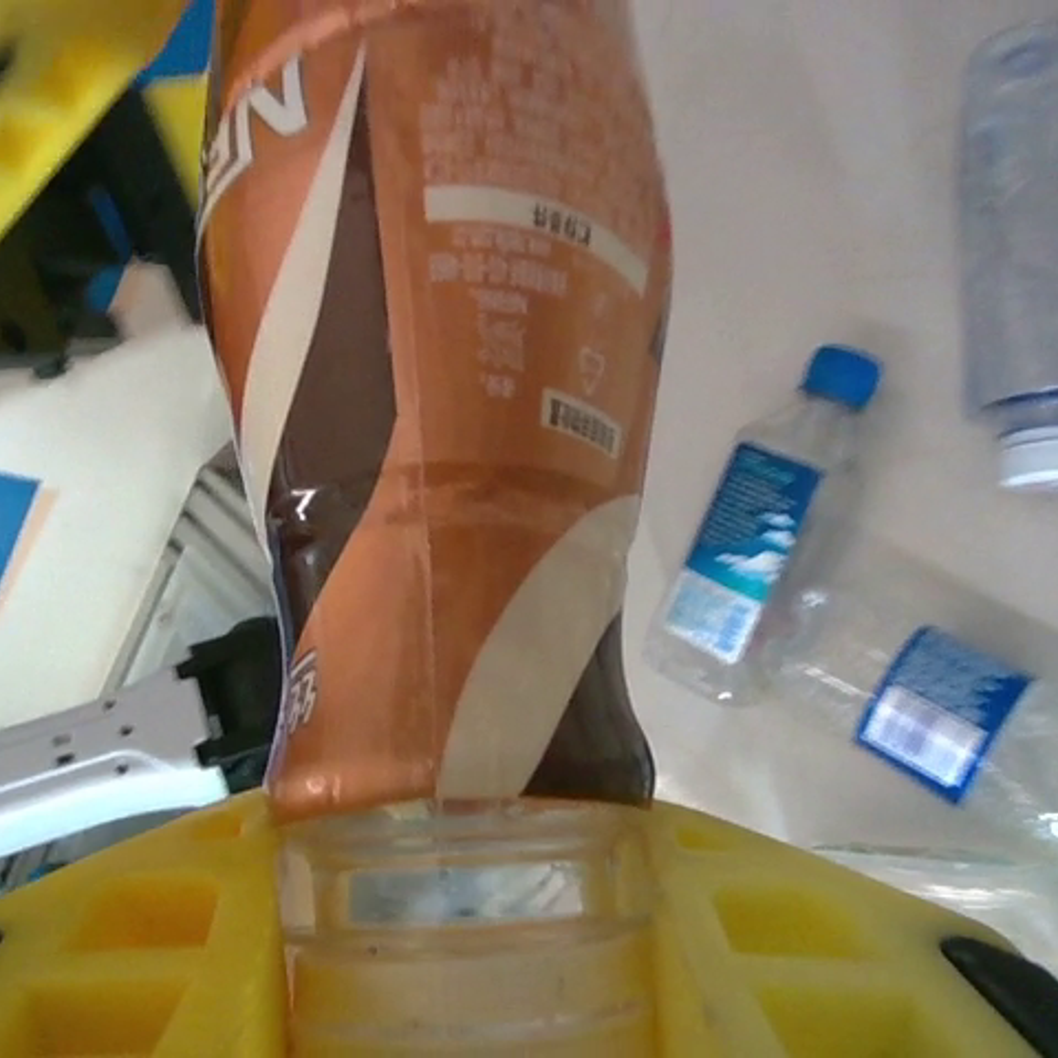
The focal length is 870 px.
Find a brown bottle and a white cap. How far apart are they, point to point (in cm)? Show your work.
Brown bottle: at (435, 221), depth ≈ 7.6 cm
White cap: at (1048, 457), depth ≈ 31.7 cm
Gap in the image plane ≈ 22.0 cm
Depth gap = 31.7 - 7.6 = 24.1 cm
Distance = √(gap in the image plane² + depth gap²) = √(22.0² + 24.1²) = 32.6 cm
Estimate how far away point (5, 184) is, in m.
0.11
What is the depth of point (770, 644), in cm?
36.3
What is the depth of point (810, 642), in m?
0.35
